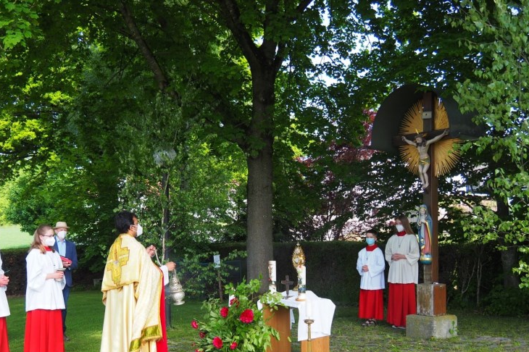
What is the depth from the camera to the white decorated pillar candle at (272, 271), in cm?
835.9
